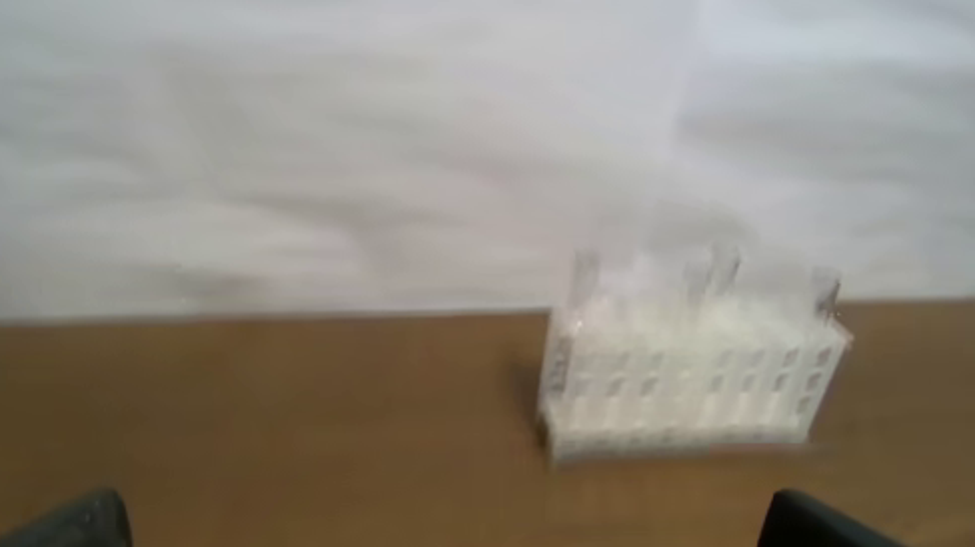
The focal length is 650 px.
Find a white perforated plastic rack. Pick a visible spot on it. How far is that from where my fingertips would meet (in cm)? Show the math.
Where the fingertips would meet: pixel (442, 532), depth ≈ 9.7 cm
White perforated plastic rack: pixel (696, 372), depth ≈ 40.4 cm
Ahead = object depth - fingertip depth = 40.4 - 9.7 = 30.7 cm
Right of the fingertips ≈ 15.9 cm
Down from the fingertips ≈ 1.3 cm
Straight-line distance = √(ahead² + right² + down²) = √(30.7² + 15.9² + 1.3²) = 34.6 cm
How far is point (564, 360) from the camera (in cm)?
41.4
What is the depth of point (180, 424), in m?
0.445
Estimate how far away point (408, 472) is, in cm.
41.3
